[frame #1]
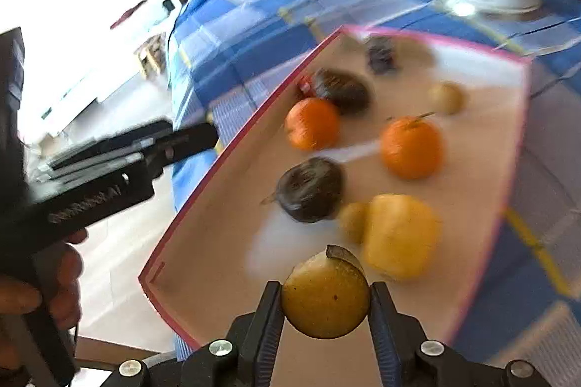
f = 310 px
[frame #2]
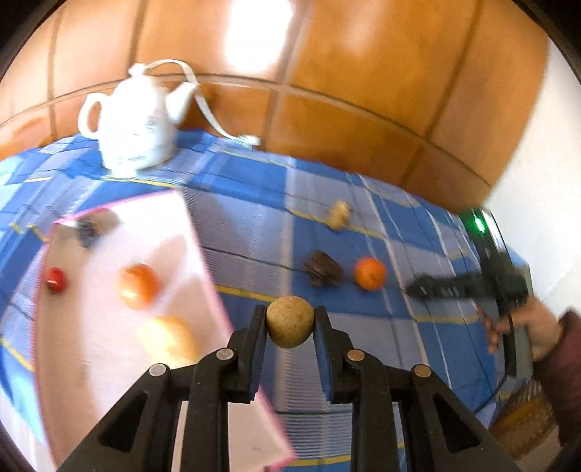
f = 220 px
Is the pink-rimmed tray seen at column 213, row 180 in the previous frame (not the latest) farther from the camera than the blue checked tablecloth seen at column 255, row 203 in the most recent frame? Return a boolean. false
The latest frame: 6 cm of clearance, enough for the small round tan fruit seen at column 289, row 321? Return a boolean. true
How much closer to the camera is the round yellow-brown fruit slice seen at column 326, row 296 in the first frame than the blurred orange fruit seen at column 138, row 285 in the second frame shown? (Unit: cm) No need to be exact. 5 cm
